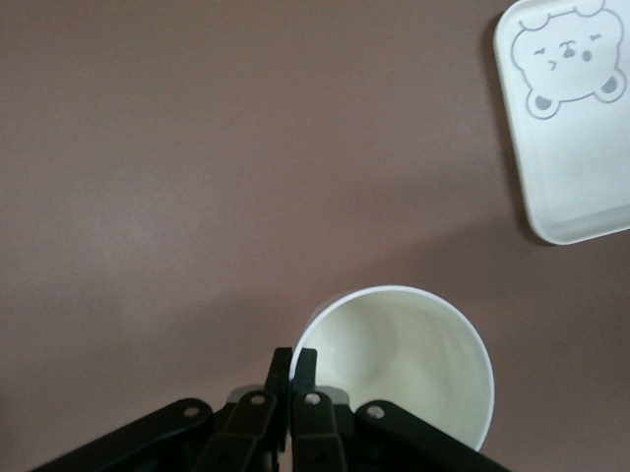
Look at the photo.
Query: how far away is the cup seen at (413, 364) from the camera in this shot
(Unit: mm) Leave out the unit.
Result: 205
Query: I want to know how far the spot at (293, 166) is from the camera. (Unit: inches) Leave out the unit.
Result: 13.7
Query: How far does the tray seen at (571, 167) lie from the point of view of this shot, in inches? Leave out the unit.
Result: 13.8
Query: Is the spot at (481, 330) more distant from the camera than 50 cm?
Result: No
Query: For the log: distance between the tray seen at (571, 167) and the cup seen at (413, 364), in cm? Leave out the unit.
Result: 27.1
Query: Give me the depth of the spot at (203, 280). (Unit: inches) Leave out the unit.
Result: 14.1
